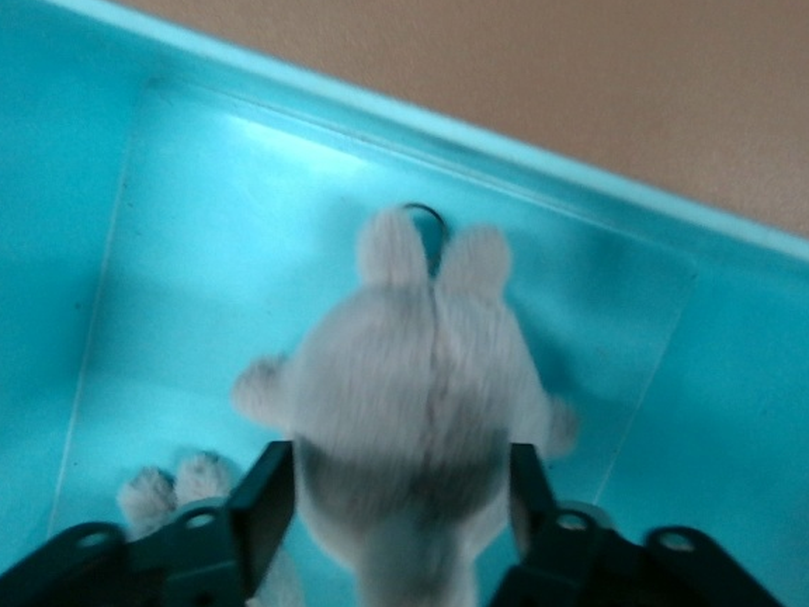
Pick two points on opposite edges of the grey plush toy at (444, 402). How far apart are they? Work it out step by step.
Actual size ~ 7.7 cm
Edges: (298, 487), (528, 354)
Size in pixels = sqrt((528 - 298)**2 + (487 - 354)**2) = 266 px
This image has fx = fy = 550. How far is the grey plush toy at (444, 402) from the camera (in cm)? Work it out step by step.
Depth = focal length * actual size / size in pixels = 550 * 7.7 / 266 = 15.9 cm
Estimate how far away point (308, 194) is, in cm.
20.3
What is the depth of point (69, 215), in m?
0.182
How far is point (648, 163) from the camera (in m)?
0.199
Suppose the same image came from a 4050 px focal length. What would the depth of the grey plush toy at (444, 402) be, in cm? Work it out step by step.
Depth = focal length * actual size / size in pixels = 4050 * 7.7 / 266 = 117.2 cm
